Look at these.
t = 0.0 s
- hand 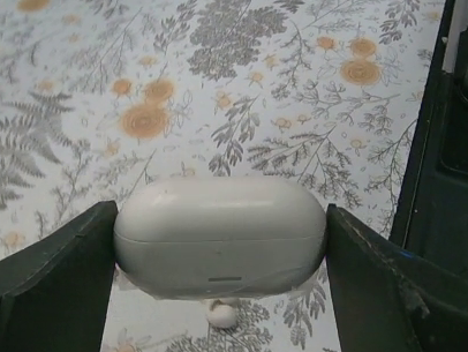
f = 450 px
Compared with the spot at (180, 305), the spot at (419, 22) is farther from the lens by 18.8 centimeters.
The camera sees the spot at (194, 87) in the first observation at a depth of 44.9 centimeters.
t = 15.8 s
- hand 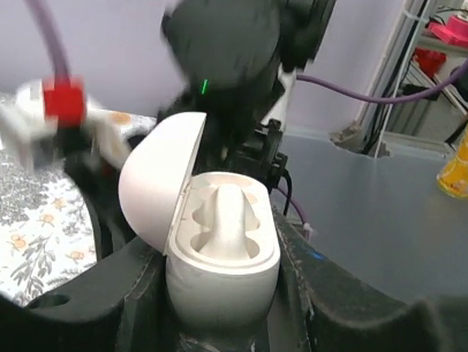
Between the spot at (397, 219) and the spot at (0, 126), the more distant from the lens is the spot at (397, 219).
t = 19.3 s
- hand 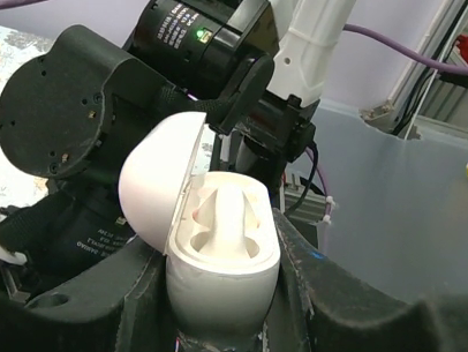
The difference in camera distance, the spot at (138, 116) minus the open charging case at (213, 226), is 11.7 centimeters.
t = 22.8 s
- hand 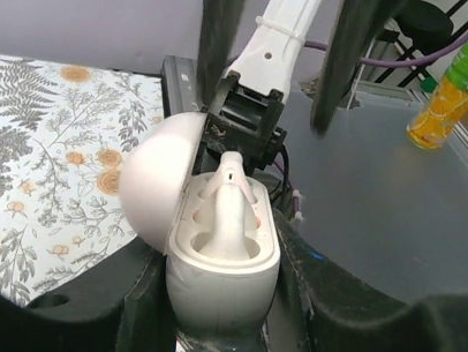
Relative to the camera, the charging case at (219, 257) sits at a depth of 9.0 centimeters.
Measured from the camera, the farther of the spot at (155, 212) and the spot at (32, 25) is the spot at (32, 25).
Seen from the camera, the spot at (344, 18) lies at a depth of 11.4 centimeters.
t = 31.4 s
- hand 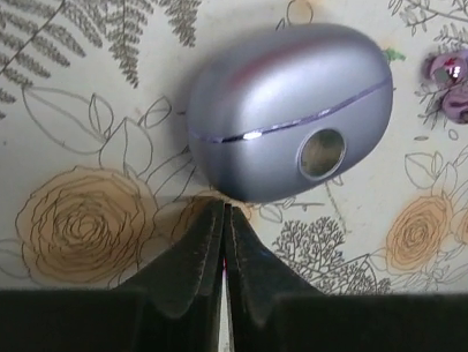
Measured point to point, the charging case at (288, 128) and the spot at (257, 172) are 1.4 centimeters apart.
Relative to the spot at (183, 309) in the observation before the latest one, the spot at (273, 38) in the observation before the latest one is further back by 33.9 centimeters.
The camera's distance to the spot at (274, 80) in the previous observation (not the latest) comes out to 43.3 centimeters.
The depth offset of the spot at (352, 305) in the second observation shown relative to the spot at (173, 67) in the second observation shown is -68.2 centimeters.
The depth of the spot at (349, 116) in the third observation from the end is 79.6 centimeters.
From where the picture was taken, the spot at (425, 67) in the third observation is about 73.0 centimeters away.
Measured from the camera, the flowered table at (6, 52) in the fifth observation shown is 10.7 centimeters away.
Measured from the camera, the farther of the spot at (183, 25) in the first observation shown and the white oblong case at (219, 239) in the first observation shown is the spot at (183, 25) in the first observation shown.
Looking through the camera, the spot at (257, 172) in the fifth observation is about 11.9 centimeters away.
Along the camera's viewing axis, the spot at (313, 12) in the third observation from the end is 41.1 centimeters out.
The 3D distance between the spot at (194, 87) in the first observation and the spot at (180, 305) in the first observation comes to 22.2 centimeters.
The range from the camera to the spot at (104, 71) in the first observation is 46.7 centimeters.
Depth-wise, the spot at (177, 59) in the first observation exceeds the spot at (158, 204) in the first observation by 34.5 centimeters.
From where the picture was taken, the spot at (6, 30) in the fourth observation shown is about 63.8 centimeters away.
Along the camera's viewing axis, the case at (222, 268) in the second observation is 8.7 centimeters out.
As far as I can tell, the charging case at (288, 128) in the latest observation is 11.6 centimeters from the camera.
